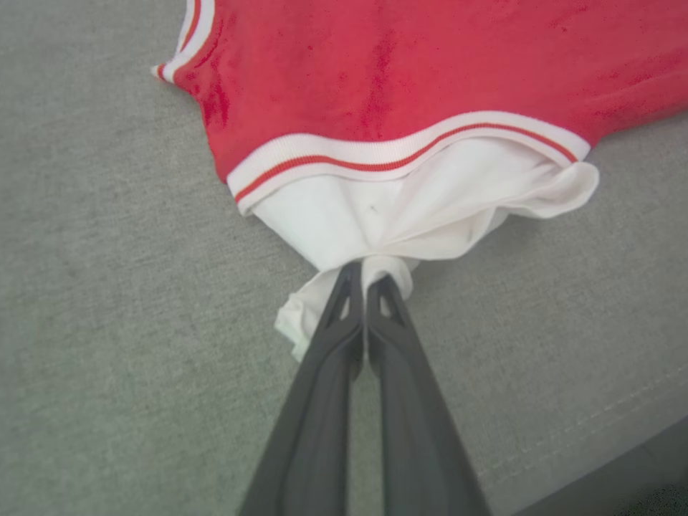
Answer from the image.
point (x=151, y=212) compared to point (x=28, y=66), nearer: point (x=151, y=212)
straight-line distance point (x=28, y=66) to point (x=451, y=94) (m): 0.233
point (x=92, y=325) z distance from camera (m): 0.138
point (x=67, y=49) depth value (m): 0.201
